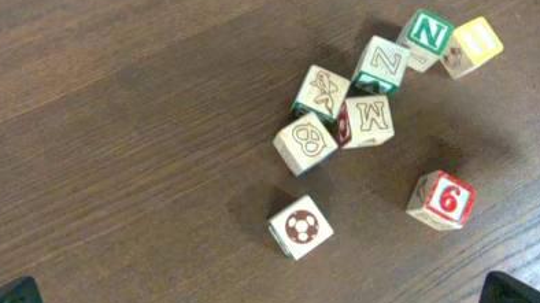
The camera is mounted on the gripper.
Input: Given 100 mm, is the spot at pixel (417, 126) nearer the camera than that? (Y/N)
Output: N.
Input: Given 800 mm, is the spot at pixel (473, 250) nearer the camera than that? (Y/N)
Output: Y.
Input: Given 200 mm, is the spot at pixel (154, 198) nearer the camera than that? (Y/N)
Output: N.
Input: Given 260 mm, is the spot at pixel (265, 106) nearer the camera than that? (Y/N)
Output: N.
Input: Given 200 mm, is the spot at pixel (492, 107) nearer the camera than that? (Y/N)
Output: N.
